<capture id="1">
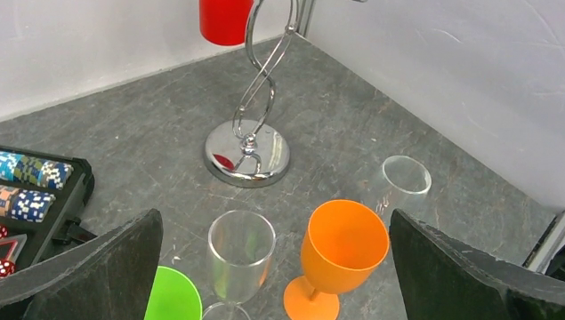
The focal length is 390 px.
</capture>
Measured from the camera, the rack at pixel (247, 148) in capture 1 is 0.634 metres away.
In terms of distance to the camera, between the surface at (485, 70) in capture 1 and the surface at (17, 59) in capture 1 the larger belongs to the surface at (485, 70) in capture 1.
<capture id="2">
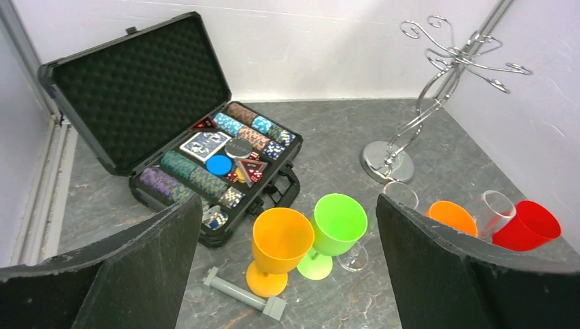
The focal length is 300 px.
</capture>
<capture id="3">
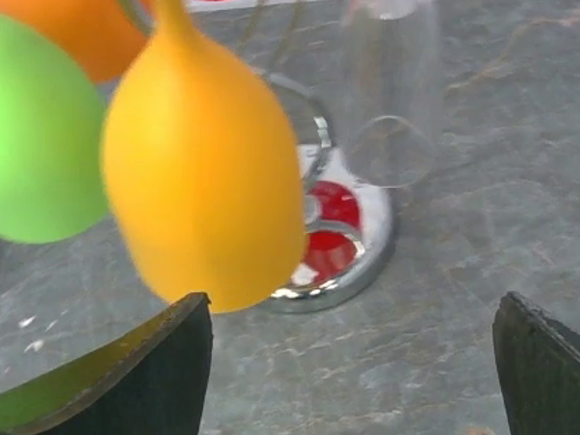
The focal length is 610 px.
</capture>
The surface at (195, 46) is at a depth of 0.199 metres.
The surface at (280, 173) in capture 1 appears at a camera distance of 0.630 metres.
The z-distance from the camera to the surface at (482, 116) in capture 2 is 0.970 metres.
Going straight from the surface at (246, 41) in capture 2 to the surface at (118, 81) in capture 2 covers 0.333 metres.
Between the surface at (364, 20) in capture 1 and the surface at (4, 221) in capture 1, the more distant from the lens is the surface at (364, 20) in capture 1.
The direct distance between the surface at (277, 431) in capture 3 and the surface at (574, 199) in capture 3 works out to 0.277 metres.
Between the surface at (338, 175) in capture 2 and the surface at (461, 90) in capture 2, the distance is 0.636 metres.
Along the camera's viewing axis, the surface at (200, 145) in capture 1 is 0.656 metres out.
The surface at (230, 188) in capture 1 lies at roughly 0.602 metres from the camera.
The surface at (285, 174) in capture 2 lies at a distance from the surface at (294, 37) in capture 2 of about 0.375 metres.
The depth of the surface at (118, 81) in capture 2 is 0.514 metres.
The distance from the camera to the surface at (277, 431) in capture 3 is 0.406 metres.
